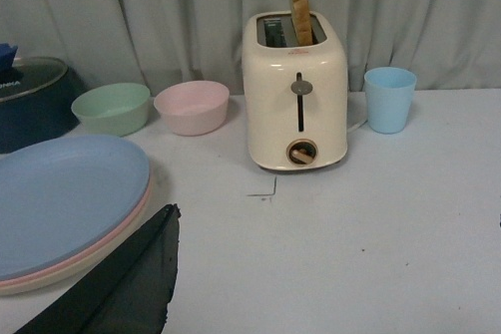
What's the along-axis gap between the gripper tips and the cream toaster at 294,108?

roughly 33.6 cm

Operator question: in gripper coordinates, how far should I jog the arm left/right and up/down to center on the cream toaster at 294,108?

0.7 cm left, then 15.6 cm down

